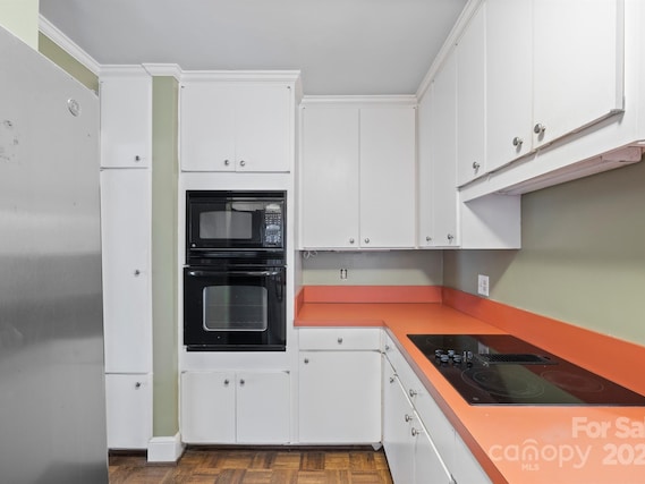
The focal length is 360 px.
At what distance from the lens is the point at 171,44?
1942mm

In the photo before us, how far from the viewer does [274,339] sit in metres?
2.21

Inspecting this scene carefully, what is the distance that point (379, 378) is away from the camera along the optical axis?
2232 mm

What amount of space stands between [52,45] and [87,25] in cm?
25

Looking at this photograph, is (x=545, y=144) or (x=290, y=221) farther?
(x=290, y=221)

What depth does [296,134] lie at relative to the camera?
7.94 ft

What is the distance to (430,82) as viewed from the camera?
7.19ft

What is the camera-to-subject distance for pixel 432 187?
7.18 ft

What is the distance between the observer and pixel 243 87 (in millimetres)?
2238

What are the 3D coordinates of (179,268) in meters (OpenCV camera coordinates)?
(-0.87, 0.16, 2.22)

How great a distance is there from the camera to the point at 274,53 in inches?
79.3

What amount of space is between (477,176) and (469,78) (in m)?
0.45

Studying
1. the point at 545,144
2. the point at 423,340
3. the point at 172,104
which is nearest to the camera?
the point at 545,144

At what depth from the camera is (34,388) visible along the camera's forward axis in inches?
22.1

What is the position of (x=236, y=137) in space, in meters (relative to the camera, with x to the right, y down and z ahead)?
(-0.53, -0.64, 2.23)

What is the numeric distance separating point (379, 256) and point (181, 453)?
6.13 feet

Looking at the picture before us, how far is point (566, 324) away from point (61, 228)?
1.65m

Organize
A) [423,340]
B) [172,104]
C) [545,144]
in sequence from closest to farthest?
1. [545,144]
2. [423,340]
3. [172,104]

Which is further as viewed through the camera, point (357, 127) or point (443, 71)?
point (357, 127)

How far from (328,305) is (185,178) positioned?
1.35 m

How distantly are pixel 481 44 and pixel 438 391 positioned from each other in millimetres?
1347

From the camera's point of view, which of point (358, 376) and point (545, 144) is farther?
point (358, 376)

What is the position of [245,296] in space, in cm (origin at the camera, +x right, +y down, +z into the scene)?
(-47, 33, 221)
